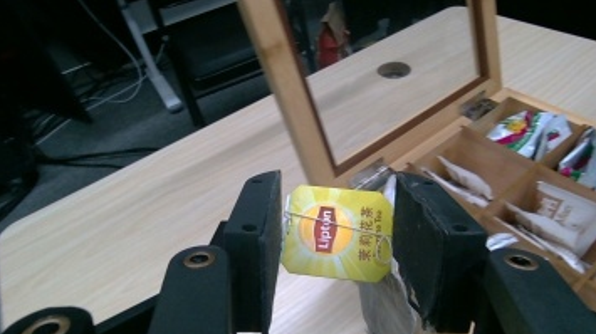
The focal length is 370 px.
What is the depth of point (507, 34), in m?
0.579
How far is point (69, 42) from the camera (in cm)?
194.5
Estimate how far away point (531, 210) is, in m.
0.292
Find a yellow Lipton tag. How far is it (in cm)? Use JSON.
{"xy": [339, 219], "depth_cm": 10.8}
